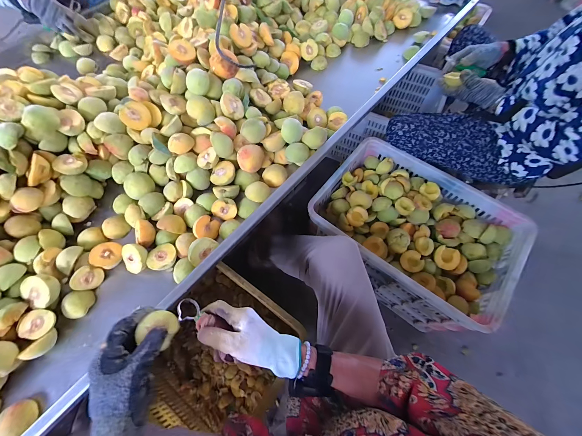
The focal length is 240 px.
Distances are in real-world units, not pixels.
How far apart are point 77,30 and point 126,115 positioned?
61.7 cm

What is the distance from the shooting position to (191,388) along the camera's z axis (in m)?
0.70

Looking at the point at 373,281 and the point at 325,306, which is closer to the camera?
the point at 325,306

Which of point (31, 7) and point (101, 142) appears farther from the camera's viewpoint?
point (31, 7)

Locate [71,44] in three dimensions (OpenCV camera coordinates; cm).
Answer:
(-75.8, -59.9, 84.5)

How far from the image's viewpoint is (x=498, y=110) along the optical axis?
0.62 metres

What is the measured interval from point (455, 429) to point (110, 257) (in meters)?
0.61

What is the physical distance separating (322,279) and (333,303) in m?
0.05

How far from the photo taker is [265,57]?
0.70 m

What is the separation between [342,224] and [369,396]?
430mm

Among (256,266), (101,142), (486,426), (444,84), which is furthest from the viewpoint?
(256,266)

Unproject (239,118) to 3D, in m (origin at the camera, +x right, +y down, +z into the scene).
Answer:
(-0.124, -0.241, 0.594)

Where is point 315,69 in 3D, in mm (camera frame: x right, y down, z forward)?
(80, -488, 803)

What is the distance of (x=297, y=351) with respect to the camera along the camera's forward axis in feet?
1.15

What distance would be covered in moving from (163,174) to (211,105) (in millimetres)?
203

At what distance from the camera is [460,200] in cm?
74.7

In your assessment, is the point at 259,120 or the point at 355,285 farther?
the point at 259,120

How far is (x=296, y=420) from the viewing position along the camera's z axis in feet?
1.35

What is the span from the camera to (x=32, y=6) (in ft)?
2.41

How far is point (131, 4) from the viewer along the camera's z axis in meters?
0.91

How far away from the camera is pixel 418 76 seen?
994mm

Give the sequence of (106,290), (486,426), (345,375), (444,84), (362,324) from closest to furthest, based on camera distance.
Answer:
1. (486,426)
2. (345,375)
3. (362,324)
4. (106,290)
5. (444,84)

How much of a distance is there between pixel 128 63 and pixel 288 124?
2.107 feet
